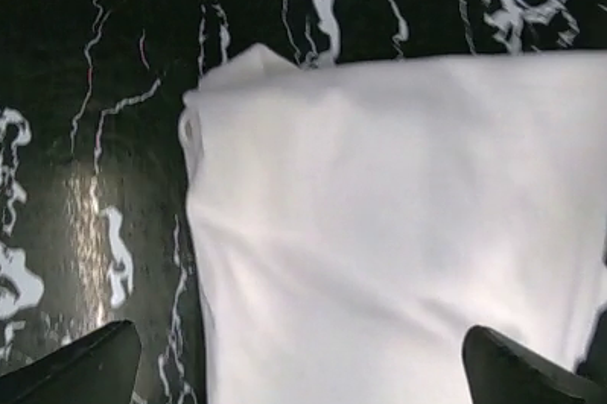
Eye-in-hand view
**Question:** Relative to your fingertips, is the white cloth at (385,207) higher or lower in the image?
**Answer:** Higher

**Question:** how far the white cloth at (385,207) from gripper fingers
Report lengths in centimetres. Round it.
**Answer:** Approx. 15 cm

